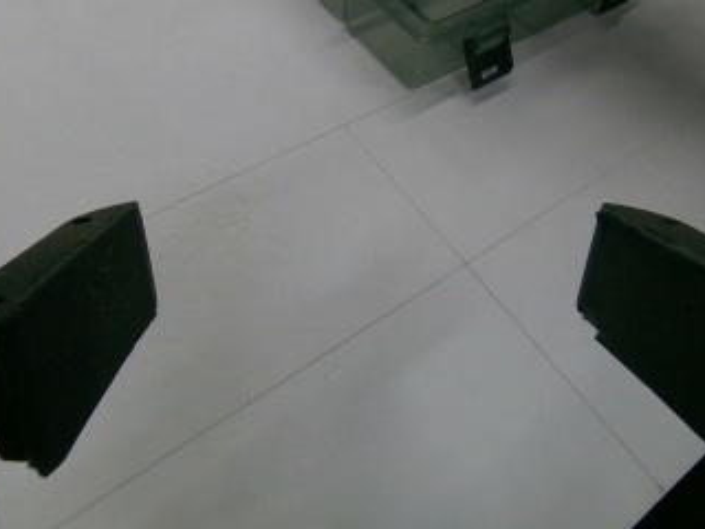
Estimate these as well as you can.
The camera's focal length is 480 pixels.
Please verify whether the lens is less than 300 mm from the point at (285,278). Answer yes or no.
yes
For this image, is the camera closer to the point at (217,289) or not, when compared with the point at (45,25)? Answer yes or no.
yes
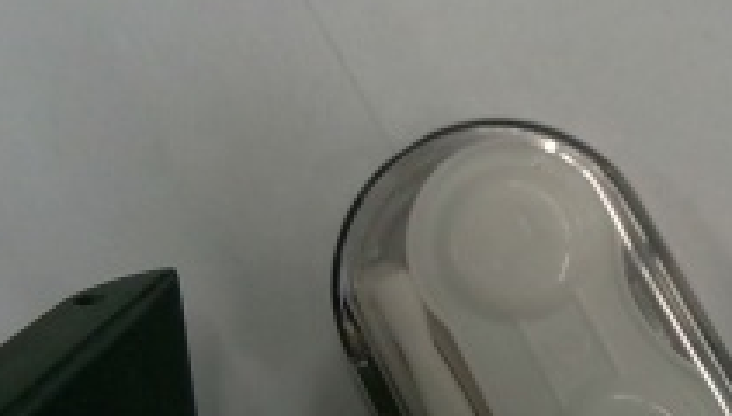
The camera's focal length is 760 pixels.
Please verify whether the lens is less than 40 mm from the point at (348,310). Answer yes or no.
no
